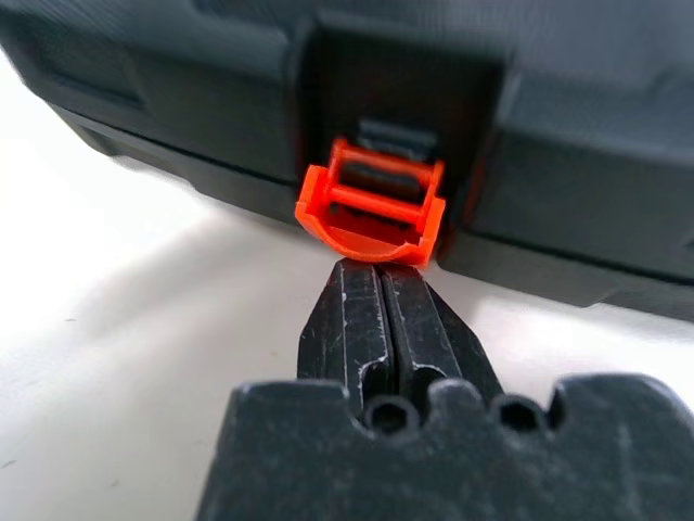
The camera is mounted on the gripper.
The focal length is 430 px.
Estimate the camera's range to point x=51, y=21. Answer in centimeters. 8.1 centimeters.
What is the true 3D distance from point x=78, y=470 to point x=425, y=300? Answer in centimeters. 8.5 centimeters.
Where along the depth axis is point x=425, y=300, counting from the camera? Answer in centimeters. 7.6 centimeters.
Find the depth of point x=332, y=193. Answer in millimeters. 79 millimeters.
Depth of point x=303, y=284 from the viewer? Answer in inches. 4.3 inches.
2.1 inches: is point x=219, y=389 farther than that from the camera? Yes.
